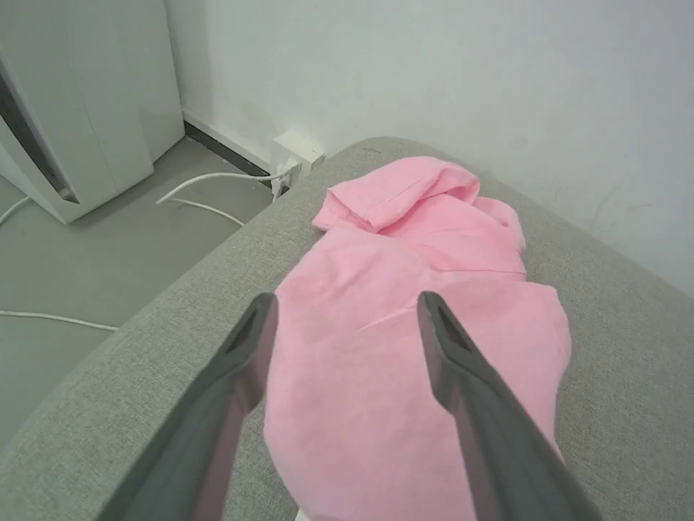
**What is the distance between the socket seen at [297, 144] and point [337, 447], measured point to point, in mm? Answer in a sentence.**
The estimated distance from point [337, 447] to the socket seen at [297, 144] is 627 mm.

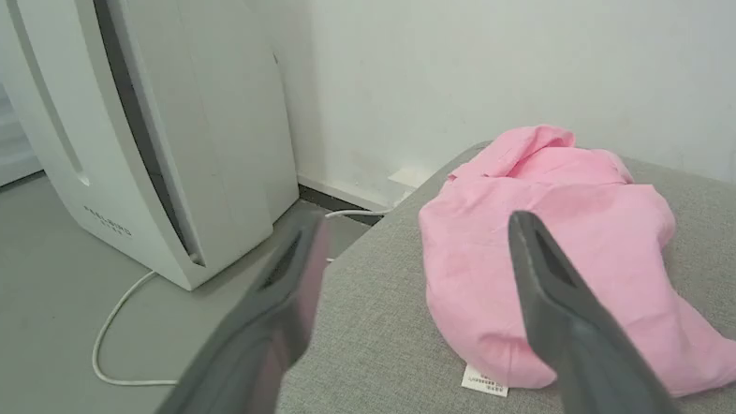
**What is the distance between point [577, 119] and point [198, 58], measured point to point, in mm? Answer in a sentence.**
The estimated distance from point [198, 58] to point [577, 119] is 572 mm.

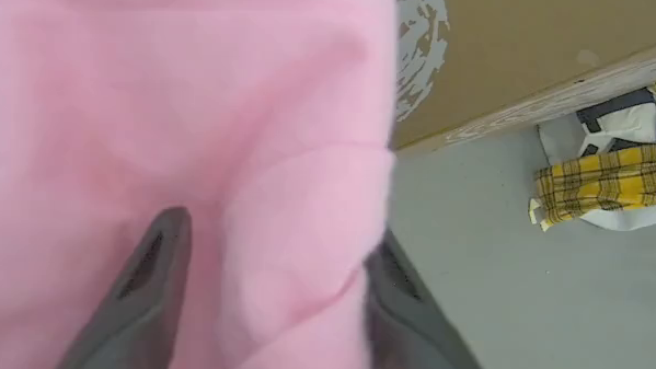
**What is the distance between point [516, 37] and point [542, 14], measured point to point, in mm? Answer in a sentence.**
The estimated distance from point [542, 14] to point [516, 37] is 40 mm.

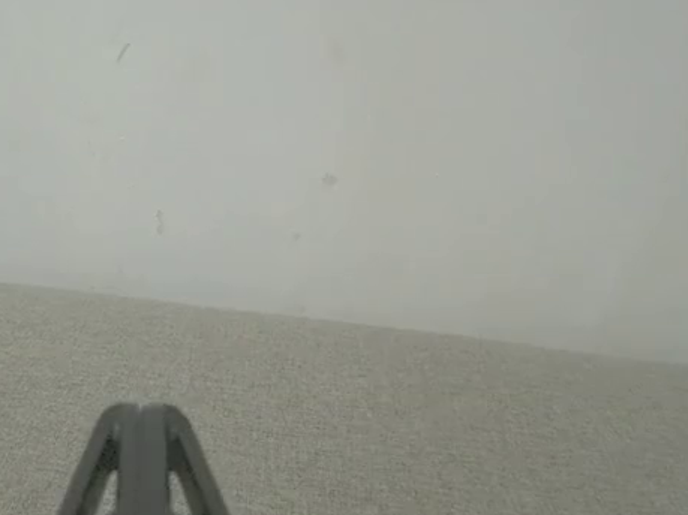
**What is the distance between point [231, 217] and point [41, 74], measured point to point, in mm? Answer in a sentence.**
The estimated distance from point [41, 74] to point [231, 217] is 175 mm.

